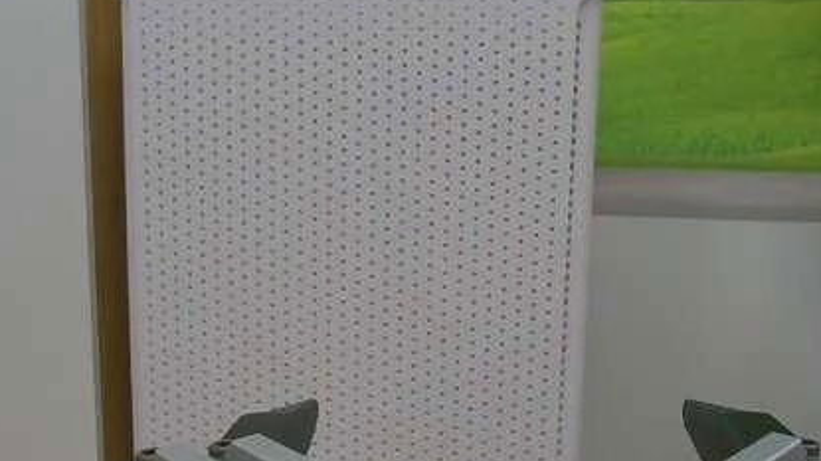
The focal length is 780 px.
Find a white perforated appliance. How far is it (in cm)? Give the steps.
Location: (361, 101)
Edges: (126, 198), (589, 203)
Size in the image = sqrt((589 - 126)**2 + (203 - 198)**2) = 463 px
Actual size ~ 54.2 cm
Distance = focal length * actual size / size in the image = 780 * 54.2 / 463 = 91.3 cm
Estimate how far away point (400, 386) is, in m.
0.909
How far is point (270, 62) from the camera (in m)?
0.875
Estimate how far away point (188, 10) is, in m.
0.877
